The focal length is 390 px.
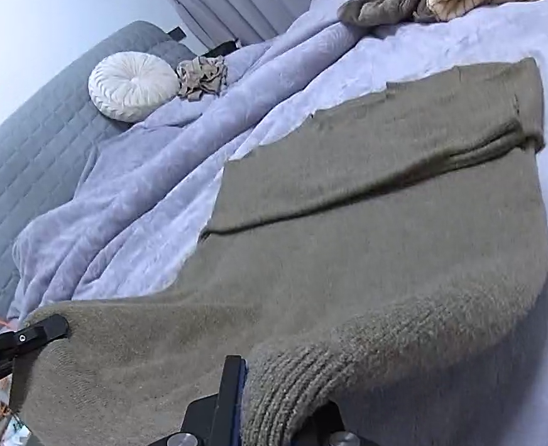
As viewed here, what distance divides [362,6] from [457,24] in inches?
10.77

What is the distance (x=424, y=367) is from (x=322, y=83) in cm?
65.0

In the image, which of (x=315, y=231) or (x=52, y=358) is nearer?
(x=52, y=358)

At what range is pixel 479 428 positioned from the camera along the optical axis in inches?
5.95

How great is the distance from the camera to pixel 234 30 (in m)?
2.202

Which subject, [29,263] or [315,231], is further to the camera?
[29,263]

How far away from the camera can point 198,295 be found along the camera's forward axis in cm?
40.9

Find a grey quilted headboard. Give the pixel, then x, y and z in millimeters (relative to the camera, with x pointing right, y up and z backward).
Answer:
(18,167), at (-884, 221, -1131)

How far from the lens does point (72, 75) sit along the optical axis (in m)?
1.375

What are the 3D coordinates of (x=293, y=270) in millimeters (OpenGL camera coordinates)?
(18, -43, -350)

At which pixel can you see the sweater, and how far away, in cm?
(382,219), 32.8 cm

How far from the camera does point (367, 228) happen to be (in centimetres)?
33.1

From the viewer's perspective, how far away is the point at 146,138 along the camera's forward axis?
1.229 m

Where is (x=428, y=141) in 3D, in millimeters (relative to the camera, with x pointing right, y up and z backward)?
(153, 83, -358)

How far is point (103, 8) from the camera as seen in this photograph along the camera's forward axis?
5.740ft

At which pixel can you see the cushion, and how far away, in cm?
[131,82], 139.6 cm

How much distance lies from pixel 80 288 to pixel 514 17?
0.887 m

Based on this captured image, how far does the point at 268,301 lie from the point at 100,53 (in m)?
1.627

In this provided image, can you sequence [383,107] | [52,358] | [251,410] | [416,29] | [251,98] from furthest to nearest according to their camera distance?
1. [251,98]
2. [416,29]
3. [383,107]
4. [52,358]
5. [251,410]

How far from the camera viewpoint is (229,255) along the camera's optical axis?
0.442m
